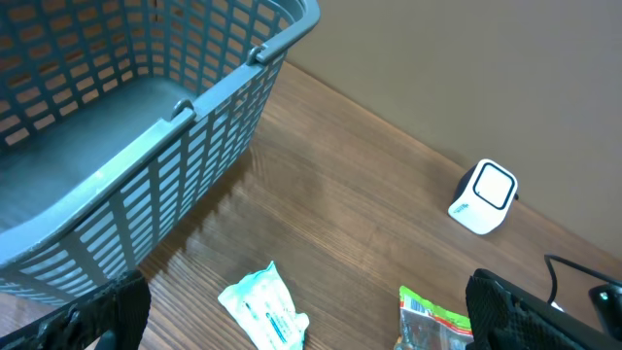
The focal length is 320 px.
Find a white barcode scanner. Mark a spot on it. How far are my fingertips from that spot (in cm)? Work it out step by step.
Where the fingertips would meet: pixel (308, 287), depth ≈ 9.5 cm
White barcode scanner: pixel (484, 195), depth ≈ 59.9 cm
Forward = object depth − fingertip depth = 59.9 − 9.5 = 50.4 cm
Right of the fingertips ≈ 33.2 cm
Down from the fingertips ≈ 0.5 cm
Total distance = √(forward² + right² + down²) = √(50.4² + 33.2² + 0.5²) = 60.4 cm
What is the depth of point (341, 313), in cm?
45.5
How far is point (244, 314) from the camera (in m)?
0.397
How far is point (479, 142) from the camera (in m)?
0.685
